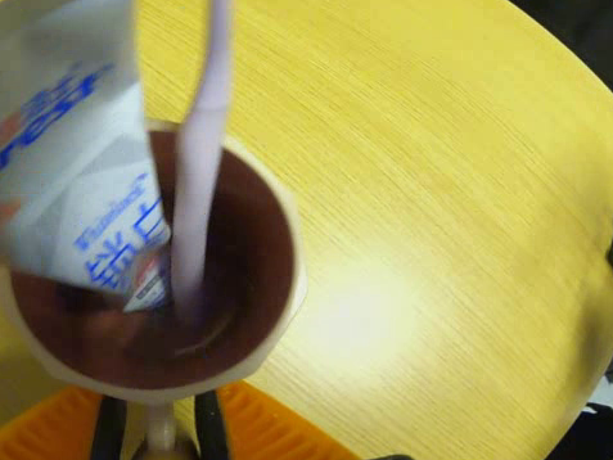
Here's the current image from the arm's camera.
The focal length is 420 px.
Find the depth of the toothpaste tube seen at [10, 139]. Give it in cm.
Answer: 4.5 cm
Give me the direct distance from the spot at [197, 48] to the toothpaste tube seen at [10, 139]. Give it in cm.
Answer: 22.4 cm
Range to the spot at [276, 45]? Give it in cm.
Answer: 25.0 cm
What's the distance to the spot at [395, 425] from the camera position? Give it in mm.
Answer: 204 mm
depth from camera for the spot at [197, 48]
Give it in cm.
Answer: 23.4 cm
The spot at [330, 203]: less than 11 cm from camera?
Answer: nope
